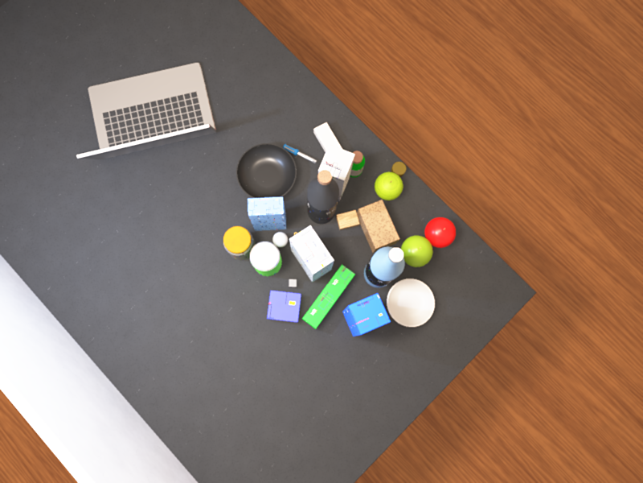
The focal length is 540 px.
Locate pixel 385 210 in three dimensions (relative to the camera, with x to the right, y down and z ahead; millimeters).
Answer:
(166, -80, 1399)

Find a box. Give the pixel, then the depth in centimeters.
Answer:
[328,296], 137.8 centimeters

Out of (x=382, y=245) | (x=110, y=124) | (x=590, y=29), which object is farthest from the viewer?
(x=590, y=29)

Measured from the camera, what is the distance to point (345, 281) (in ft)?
4.548

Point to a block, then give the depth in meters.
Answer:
(347, 220), 1.437 meters

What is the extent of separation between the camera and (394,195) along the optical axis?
1.419 metres

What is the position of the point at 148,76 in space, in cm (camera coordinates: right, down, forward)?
(-48.6, -46.3, 151.0)

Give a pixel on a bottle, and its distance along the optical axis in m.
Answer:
[322, 198], 1.247 m

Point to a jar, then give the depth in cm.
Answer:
(239,242), 133.4 cm

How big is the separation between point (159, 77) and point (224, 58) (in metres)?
0.191

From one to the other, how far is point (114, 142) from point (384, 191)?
0.745 m

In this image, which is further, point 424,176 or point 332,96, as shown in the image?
point 424,176

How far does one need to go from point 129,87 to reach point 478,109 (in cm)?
142.2

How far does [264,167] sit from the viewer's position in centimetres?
147.7

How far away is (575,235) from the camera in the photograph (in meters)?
2.171

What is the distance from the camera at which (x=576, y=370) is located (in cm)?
206.9

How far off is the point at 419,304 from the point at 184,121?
0.808 meters

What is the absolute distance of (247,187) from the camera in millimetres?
1450

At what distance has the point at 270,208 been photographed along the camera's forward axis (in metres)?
1.281

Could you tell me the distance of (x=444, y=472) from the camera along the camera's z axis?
6.519 feet
